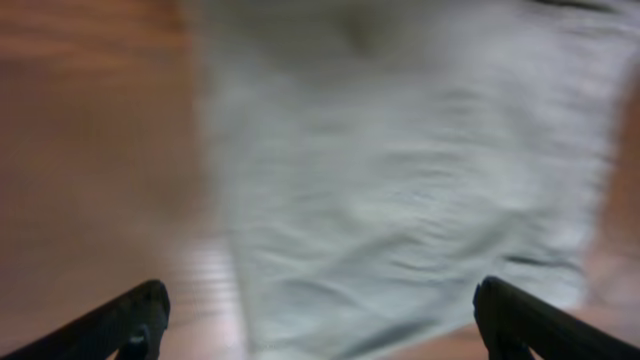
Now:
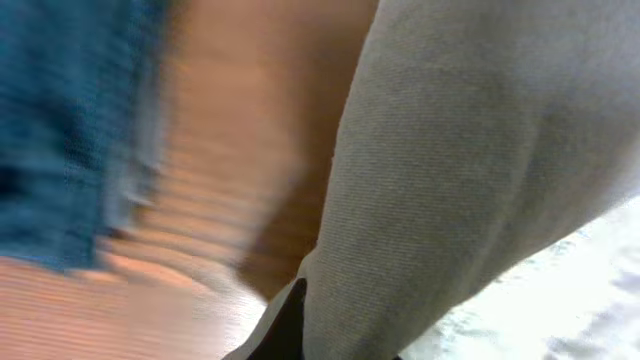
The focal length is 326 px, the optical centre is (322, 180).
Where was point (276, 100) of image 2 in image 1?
out of view
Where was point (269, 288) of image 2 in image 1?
out of view
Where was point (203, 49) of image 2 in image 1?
out of view
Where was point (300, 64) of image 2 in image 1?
out of view
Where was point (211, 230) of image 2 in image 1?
out of view
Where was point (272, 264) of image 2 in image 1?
out of view
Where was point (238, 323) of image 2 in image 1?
out of view
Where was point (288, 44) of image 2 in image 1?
out of view
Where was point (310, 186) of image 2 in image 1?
out of view
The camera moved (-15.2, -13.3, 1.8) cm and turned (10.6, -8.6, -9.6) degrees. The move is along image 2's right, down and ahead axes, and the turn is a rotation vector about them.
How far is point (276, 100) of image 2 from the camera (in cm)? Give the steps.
In image 1: out of view, so can't triangulate
Estimated depth: about 19.6 cm
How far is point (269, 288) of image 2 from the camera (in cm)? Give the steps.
In image 1: out of view, so can't triangulate
Estimated depth: about 20.5 cm
